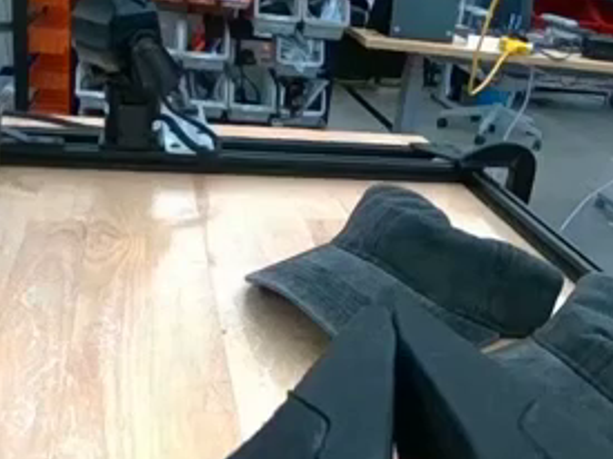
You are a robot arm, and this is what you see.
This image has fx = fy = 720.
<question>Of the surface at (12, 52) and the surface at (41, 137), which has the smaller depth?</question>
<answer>The surface at (41, 137) is nearer the lens.</answer>
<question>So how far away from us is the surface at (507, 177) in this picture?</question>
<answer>Depth: 0.84 metres.</answer>
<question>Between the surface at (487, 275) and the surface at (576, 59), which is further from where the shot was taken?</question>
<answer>The surface at (576, 59) is further away.</answer>
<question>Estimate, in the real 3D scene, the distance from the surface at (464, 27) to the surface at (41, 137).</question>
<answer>I'd say 2.29 metres.</answer>
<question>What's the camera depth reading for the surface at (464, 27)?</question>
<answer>About 2.75 metres from the camera.</answer>
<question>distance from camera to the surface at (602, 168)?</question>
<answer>It's 4.29 metres away.</answer>
